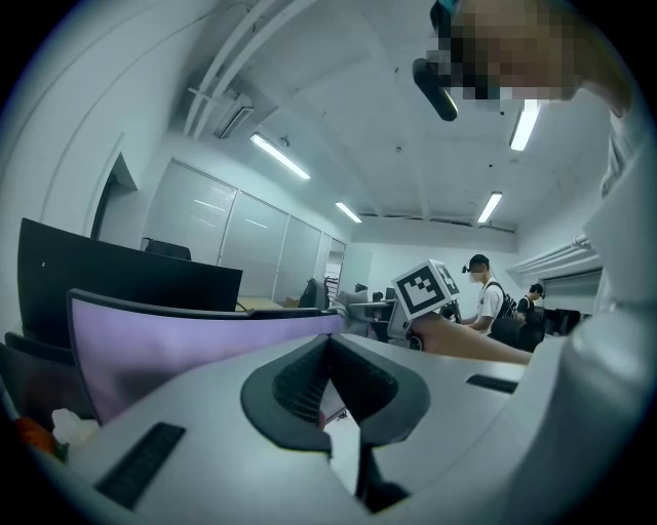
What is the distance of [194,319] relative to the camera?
12.8 centimetres

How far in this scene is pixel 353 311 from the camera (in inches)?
11.64

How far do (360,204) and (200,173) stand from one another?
13.753 ft

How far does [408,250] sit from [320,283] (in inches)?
141.11

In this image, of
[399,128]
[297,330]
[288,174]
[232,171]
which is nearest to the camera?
[297,330]

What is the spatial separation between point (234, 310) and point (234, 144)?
3008 mm

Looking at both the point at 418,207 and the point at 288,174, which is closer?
the point at 288,174

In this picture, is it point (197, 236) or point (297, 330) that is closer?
point (297, 330)

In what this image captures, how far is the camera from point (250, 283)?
8.806ft

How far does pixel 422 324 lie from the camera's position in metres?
0.20

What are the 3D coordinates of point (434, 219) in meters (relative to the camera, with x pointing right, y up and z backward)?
(3.225, 1.167, -4.020)

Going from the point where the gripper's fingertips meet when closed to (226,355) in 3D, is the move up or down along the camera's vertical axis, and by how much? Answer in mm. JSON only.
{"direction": "down", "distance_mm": 62}

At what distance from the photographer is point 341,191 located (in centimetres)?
414.8

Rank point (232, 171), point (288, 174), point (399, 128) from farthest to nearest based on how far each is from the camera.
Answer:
point (288, 174) → point (232, 171) → point (399, 128)

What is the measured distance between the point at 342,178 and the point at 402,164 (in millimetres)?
1477

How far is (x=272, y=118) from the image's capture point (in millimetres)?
2005

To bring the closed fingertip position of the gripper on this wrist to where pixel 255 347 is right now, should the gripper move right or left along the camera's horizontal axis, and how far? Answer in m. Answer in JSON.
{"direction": "left", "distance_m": 0.101}

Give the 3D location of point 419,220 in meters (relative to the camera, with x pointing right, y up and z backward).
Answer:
(2.824, 1.160, -4.255)

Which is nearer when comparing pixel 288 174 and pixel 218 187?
pixel 218 187

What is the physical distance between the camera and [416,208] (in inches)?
161.28

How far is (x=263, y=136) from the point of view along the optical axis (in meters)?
1.67

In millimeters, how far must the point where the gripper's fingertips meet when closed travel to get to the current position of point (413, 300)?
141

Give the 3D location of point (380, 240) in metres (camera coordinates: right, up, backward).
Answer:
(1.701, 0.588, -4.741)

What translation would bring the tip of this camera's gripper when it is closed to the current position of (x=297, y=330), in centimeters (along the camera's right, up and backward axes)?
(-5.4, -5.9, -11.7)

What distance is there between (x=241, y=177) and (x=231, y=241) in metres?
1.12

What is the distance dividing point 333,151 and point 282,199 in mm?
1381

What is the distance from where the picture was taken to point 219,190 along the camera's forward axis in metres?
2.07
